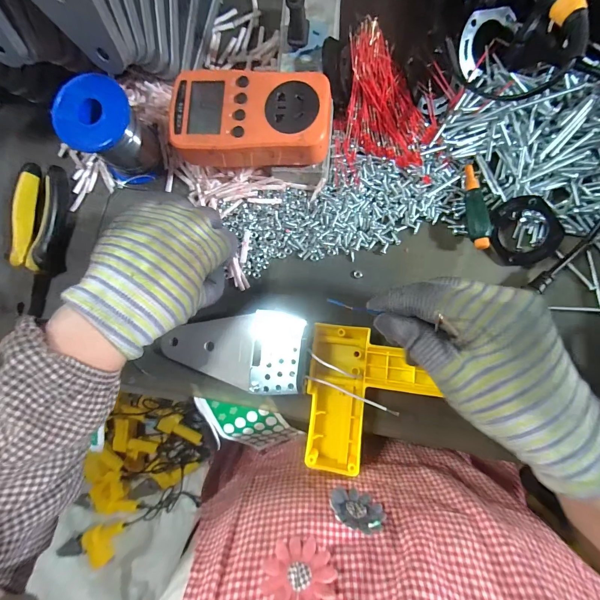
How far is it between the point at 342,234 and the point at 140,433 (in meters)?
1.135

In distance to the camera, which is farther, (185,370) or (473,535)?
(185,370)

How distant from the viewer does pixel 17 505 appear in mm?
188

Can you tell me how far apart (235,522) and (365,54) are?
1.212ft

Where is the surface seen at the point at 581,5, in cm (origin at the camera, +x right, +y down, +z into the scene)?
(16.8, -17.6, 18.0)

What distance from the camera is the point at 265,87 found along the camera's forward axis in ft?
0.743

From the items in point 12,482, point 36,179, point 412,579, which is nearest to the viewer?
point 412,579

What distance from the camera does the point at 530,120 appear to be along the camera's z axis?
25.5 centimetres

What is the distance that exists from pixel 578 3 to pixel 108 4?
29.7 centimetres

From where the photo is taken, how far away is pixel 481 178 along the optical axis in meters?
0.272

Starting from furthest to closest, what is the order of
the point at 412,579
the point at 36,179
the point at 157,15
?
the point at 36,179 → the point at 157,15 → the point at 412,579

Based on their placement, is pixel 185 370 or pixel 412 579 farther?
pixel 185 370

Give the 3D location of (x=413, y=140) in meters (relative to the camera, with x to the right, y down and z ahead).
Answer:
(0.100, -0.140, 0.265)

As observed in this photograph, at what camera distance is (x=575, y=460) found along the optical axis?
157mm

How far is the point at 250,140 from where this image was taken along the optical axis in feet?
0.747

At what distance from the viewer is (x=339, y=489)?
0.718 feet

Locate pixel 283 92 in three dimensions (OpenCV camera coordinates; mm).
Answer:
(-12, -156, 226)

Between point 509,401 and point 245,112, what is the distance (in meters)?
0.256

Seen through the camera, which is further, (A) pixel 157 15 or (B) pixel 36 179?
(B) pixel 36 179

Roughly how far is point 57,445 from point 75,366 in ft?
0.158

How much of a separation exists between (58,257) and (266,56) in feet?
0.927

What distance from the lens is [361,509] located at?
20.2 cm

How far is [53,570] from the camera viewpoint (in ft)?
3.495
